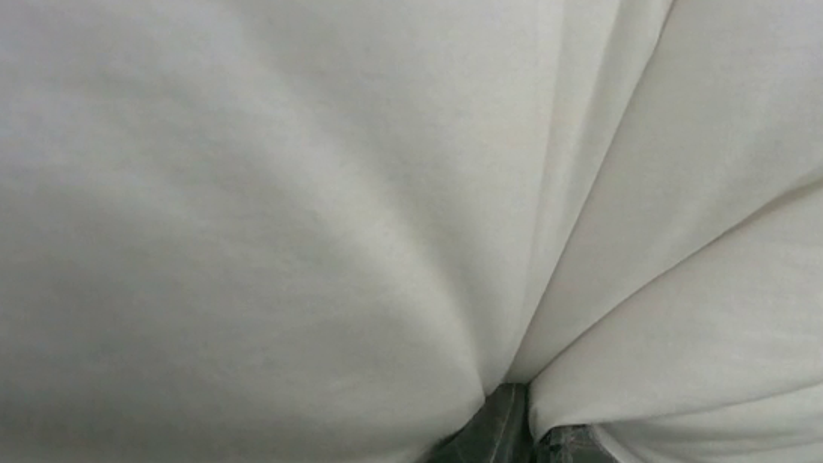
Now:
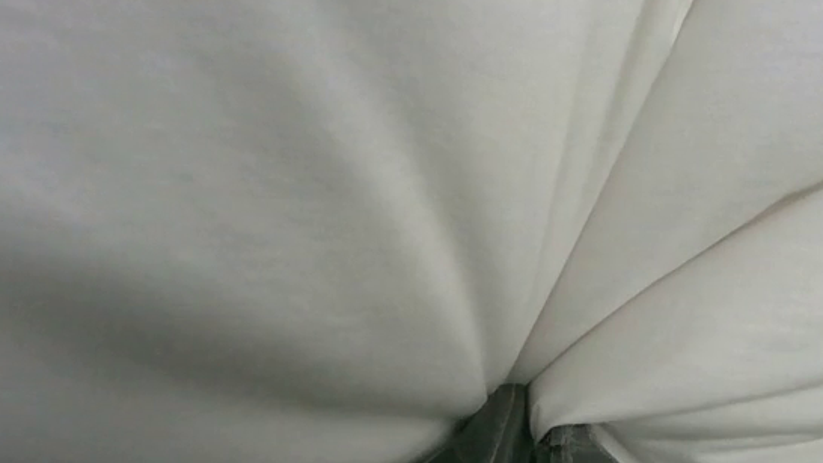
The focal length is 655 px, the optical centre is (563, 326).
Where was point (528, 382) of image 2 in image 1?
moved
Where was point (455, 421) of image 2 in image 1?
moved
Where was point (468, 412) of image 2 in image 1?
moved
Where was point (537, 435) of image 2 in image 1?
on the gripper
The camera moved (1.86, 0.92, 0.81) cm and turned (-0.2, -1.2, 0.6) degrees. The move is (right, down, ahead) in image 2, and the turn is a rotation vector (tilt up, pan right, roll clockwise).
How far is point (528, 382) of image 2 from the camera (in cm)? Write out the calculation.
Same point in image 1: it moved, so can't triangulate
Estimated depth ≈ 13.0 cm
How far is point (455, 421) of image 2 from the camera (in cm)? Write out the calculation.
Same point in image 1: it moved, so can't triangulate
Estimated depth ≈ 12.5 cm
